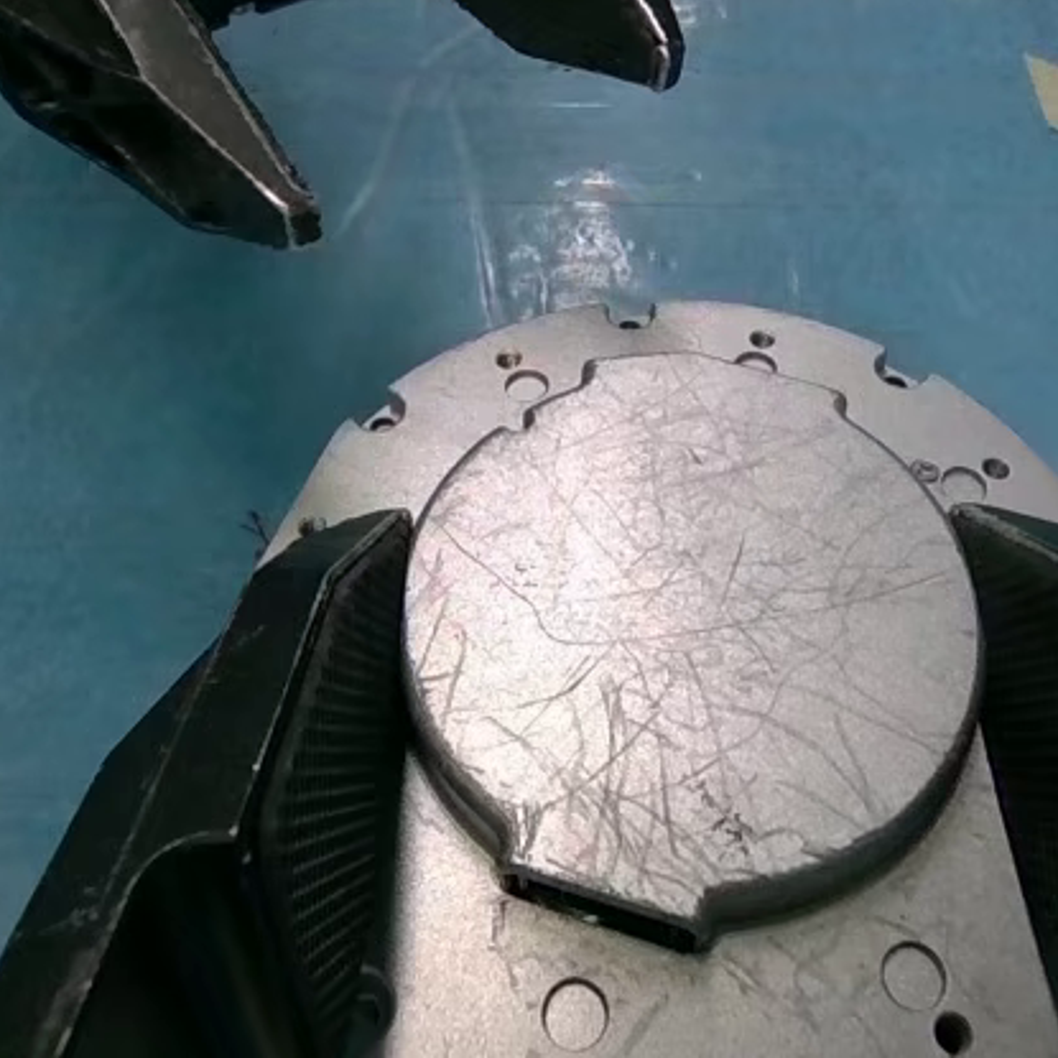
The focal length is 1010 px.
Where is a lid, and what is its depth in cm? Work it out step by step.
Pixel: (684, 605)
Edge pixels: (530, 410), (848, 876)
Apparent size = √((848 − 530)² + (876 − 410)²) = 564 px
Actual size ≈ 5.2 cm
Depth = focal length × actual size / apparent size = 1010 × 5.2 / 564 = 9.3 cm
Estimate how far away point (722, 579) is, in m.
0.090
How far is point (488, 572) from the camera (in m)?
0.092
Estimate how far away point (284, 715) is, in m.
0.068
